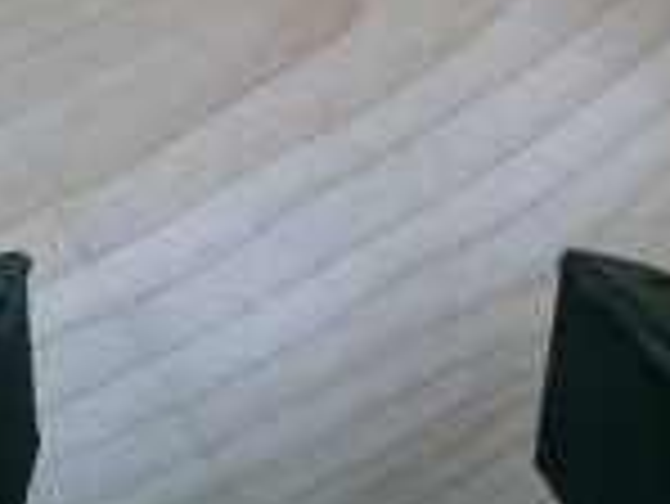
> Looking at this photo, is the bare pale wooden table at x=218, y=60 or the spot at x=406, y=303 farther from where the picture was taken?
The bare pale wooden table at x=218, y=60.
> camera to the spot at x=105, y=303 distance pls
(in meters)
0.132 m.
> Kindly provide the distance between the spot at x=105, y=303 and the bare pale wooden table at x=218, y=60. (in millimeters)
46 mm.
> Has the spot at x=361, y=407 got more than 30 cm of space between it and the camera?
No.
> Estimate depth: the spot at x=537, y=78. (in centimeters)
15.7 cm.
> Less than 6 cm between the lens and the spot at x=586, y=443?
No.
